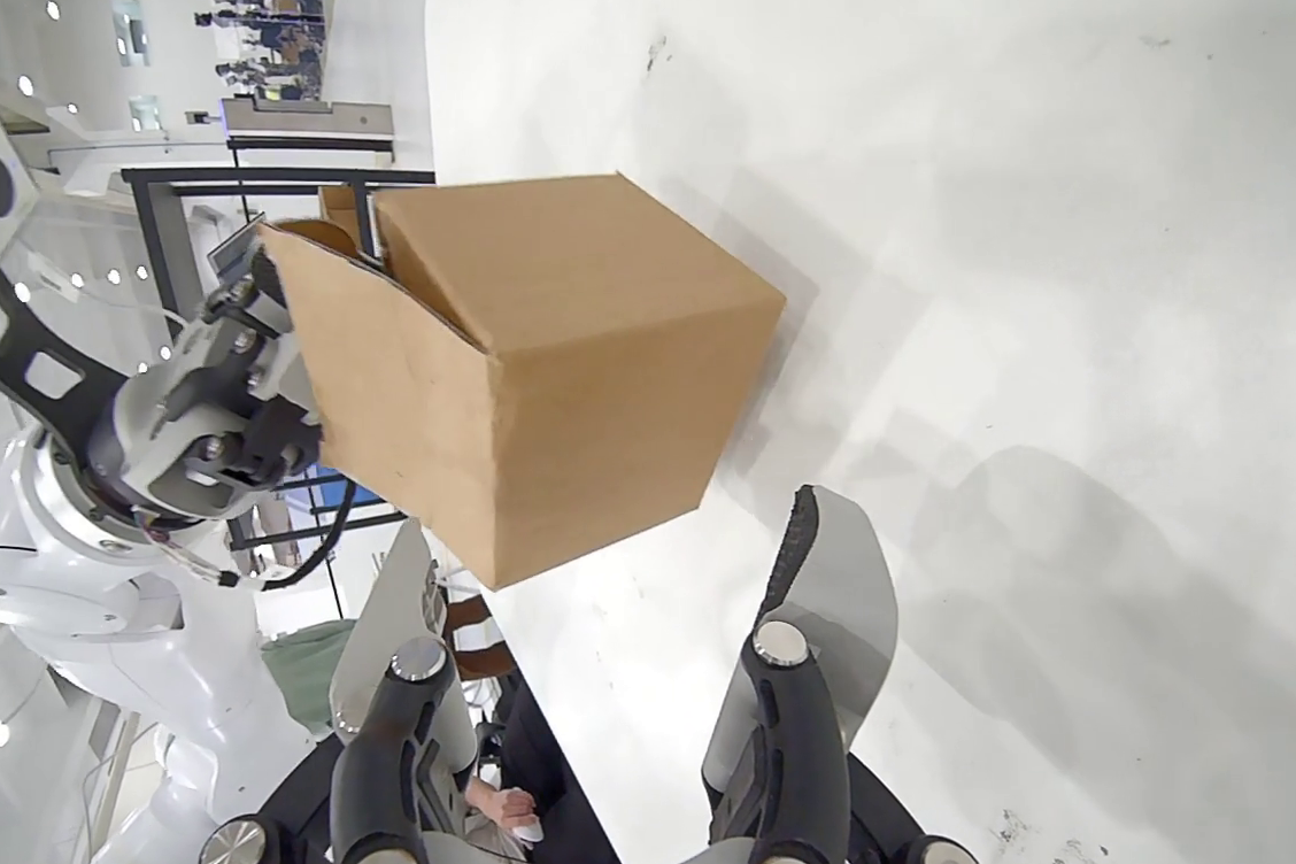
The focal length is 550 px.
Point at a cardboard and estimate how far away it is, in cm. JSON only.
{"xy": [553, 373], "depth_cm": 11.5}
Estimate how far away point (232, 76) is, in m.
3.90
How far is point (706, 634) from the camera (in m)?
0.24
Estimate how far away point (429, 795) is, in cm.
7.6
